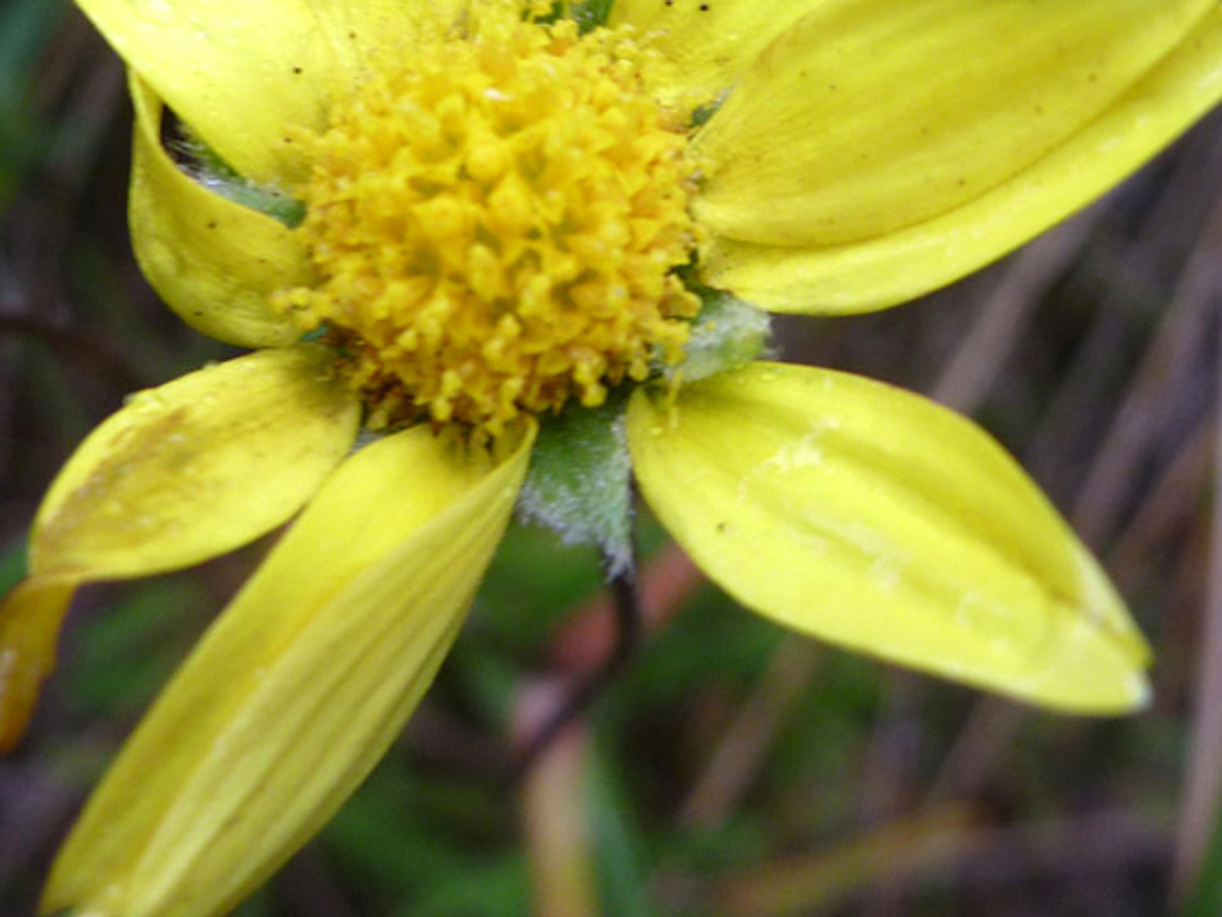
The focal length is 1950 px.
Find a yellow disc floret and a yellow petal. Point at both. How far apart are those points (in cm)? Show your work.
Yellow disc floret: at (499, 220), depth ≈ 6.1 cm
Yellow petal: at (1010, 198), depth ≈ 5.8 cm
Difference across the image ≈ 1.5 cm
Depth difference = 6.1 - 5.8 = 0.3 cm
Straight-line distance = √(difference across the image² + depth difference²) = √(1.5² + 0.3²) = 1.5 cm
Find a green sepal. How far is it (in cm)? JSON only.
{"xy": [584, 481], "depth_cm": 6.0}
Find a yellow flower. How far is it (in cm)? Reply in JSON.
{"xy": [562, 238], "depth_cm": 6.2}
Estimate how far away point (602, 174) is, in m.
0.063
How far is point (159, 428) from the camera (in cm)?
5.7
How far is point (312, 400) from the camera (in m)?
0.062
